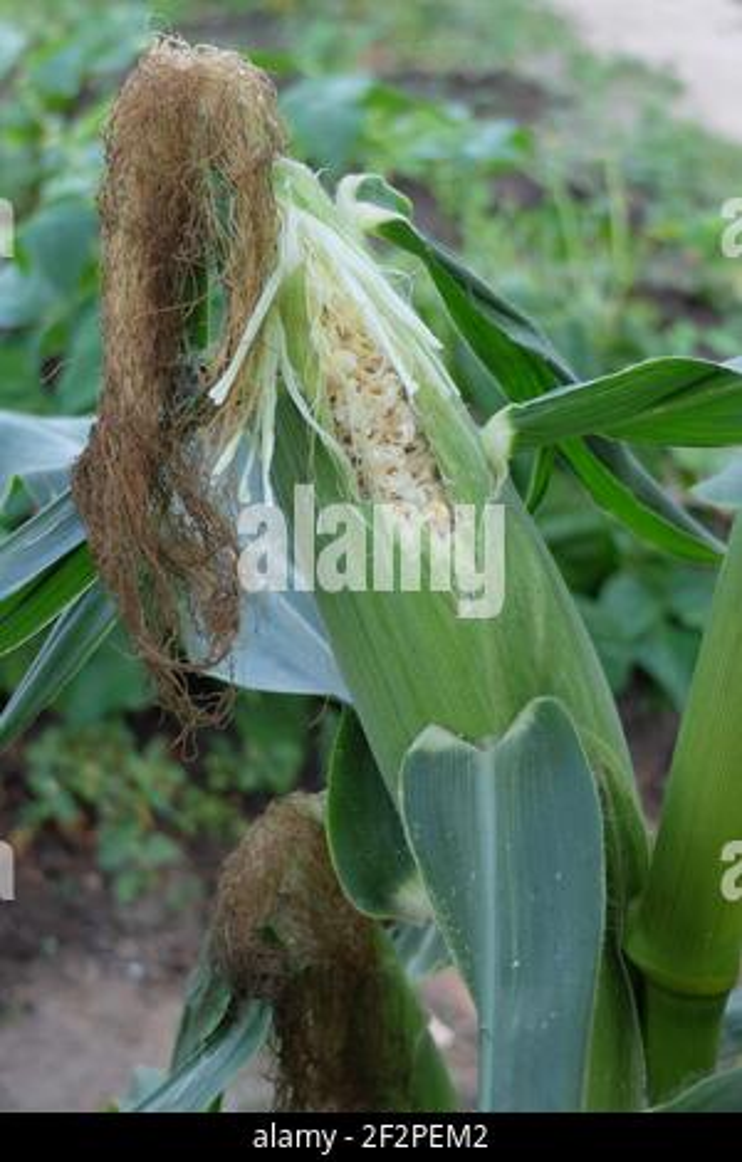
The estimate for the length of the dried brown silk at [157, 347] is 7 in.
